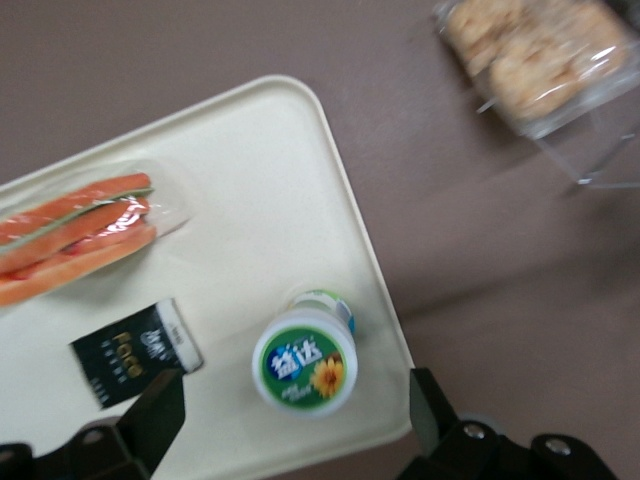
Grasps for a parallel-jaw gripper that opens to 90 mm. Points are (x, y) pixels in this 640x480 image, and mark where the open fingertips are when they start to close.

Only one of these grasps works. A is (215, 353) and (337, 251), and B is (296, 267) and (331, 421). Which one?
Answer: B

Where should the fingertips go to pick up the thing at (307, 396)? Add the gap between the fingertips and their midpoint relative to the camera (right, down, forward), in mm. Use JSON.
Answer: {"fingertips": [[249, 322], [374, 370]], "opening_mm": 72, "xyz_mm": [-7, 58, 210]}

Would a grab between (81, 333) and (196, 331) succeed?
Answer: Yes

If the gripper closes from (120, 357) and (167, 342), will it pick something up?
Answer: No

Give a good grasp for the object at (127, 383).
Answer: [[82, 316], [177, 375]]

